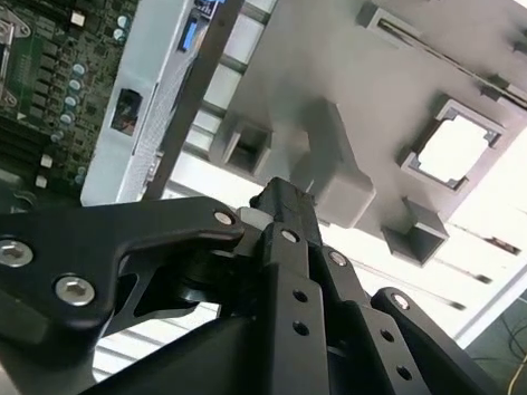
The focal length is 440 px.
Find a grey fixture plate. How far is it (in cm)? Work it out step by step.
Position in the image: (389, 89)
Endpoints: (265, 30), (509, 145)
Span in pixels = √((509 - 265)² + (145 - 30)²) = 270 px
Actual span ≈ 21.4 cm
Distance from the camera = focal length · actual span / span in pixels = 440 · 21.4 / 270 = 34.9 cm
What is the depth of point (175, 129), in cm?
34.7
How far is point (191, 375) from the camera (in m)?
0.071
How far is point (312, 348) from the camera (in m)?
0.079
